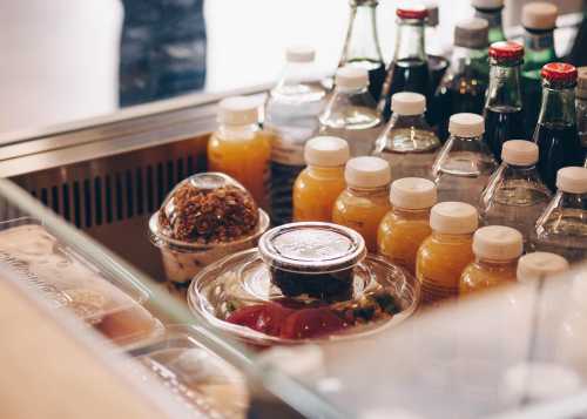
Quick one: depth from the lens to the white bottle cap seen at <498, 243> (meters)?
1.158 meters
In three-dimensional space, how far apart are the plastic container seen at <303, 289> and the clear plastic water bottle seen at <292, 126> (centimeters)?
32.5 centimeters
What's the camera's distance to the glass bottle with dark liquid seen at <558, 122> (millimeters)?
1277 millimeters
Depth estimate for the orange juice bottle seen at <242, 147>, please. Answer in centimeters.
144.1 centimeters
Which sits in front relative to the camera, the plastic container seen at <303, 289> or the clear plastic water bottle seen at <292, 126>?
the plastic container
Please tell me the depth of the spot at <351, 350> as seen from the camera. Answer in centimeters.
96.8 centimeters
